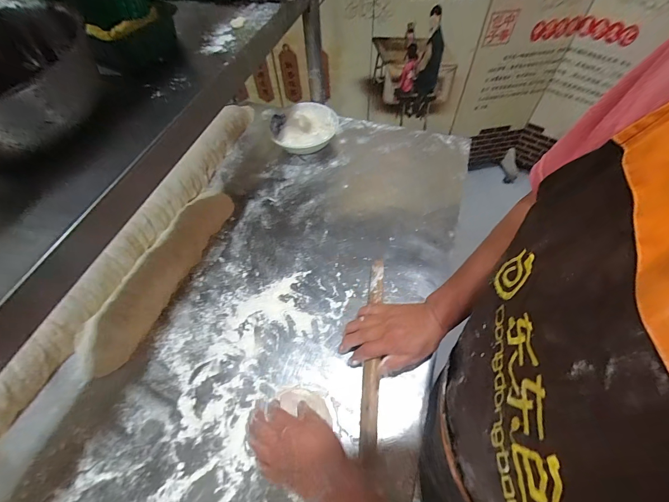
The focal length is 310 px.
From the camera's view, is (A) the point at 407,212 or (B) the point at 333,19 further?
(B) the point at 333,19

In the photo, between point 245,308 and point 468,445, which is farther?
point 245,308

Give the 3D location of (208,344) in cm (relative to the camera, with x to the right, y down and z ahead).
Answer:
(-20.7, 15.3, 51.4)

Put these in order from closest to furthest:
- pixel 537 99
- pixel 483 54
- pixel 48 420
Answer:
1. pixel 48 420
2. pixel 483 54
3. pixel 537 99

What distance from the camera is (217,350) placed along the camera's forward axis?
1.670 feet

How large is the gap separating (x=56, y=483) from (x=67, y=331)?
203mm

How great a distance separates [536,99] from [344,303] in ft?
4.264

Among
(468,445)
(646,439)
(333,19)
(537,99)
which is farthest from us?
(537,99)

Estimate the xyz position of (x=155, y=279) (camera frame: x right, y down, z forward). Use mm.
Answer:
(-307, 49, 536)

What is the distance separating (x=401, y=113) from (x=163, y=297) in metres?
1.230

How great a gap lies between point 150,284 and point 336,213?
369 millimetres

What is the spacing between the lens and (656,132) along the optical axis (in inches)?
7.27

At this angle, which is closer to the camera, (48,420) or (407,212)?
(48,420)

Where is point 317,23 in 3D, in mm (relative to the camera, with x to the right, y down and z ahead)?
(-33, -429, 594)

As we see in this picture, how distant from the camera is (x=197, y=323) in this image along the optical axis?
53.1 cm

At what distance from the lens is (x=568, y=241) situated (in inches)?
8.70

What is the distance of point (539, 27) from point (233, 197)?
1114 millimetres

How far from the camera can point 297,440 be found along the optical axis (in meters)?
0.376

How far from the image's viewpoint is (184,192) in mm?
654

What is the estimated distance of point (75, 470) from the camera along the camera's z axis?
0.415 meters

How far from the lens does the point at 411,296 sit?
0.555m

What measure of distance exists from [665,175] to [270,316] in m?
0.493

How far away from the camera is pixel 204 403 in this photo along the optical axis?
464 millimetres
